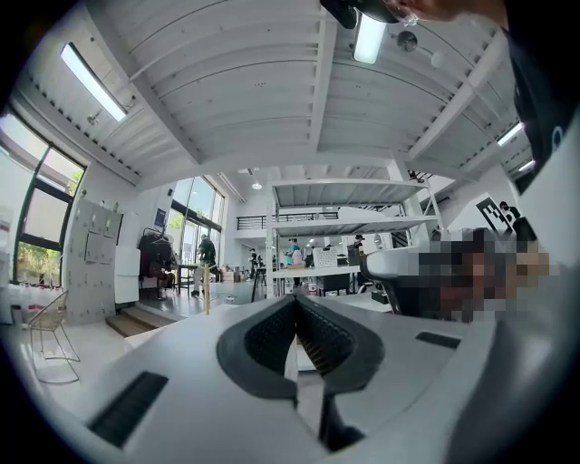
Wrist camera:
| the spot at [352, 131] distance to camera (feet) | 6 |
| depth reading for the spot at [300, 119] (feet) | 5 |
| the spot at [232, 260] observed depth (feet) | 22 |
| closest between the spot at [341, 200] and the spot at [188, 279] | spot at [341, 200] |
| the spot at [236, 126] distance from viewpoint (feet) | 5 |
